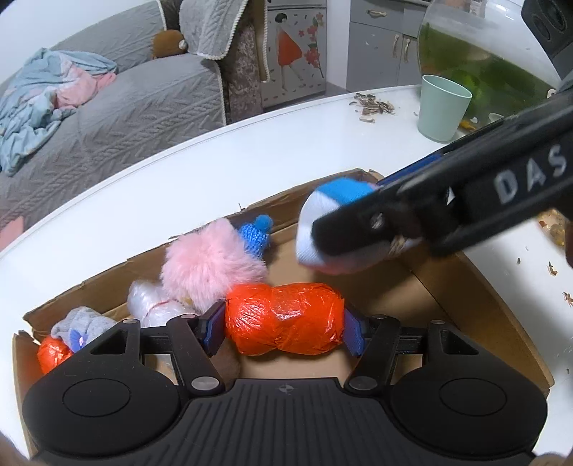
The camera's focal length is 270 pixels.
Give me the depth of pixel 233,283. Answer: 5.5 inches
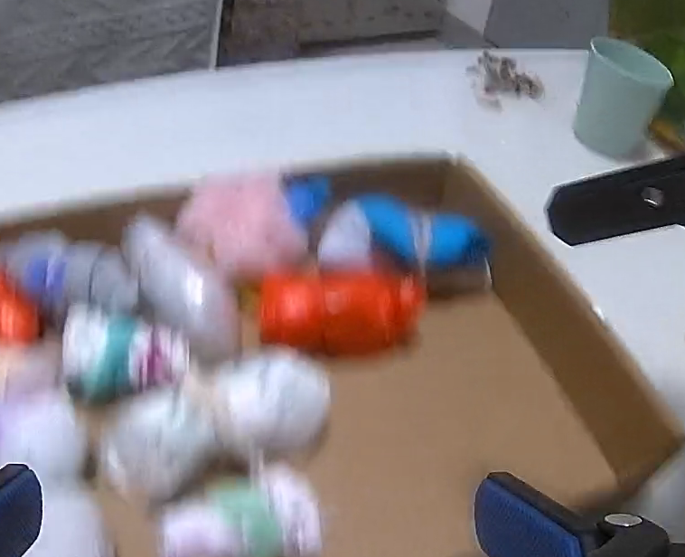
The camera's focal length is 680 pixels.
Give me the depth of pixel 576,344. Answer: 13.2 inches
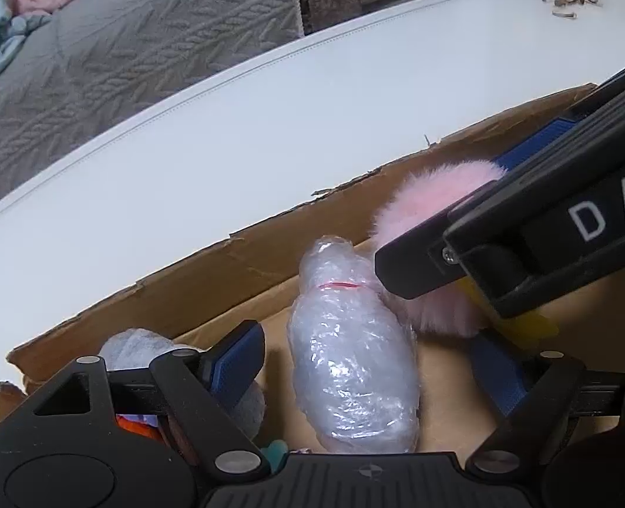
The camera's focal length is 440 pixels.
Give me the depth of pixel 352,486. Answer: 2.2 inches
